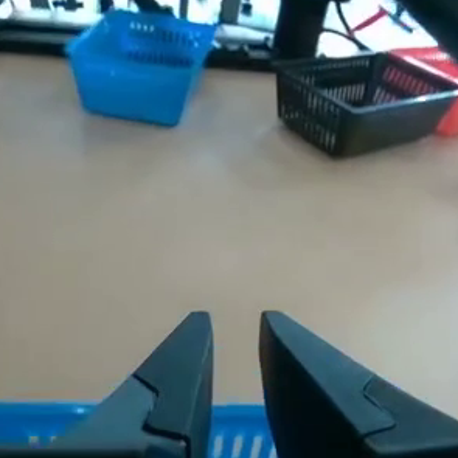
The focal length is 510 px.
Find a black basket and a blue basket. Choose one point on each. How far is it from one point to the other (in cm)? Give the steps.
Black basket: at (334, 106), depth ~ 42.7 cm
Blue basket: at (117, 79), depth ~ 43.9 cm
Offset in the image plane ~ 18.8 cm
Depth offset = 43.9 - 42.7 = 1.2 cm
Total distance = sqrt(offset in the image plane**2 + depth offset**2) = sqrt(18.8**2 + 1.2**2) = 18.8 cm
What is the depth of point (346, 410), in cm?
6.6
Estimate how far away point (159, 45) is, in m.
0.57
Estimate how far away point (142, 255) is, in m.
0.33
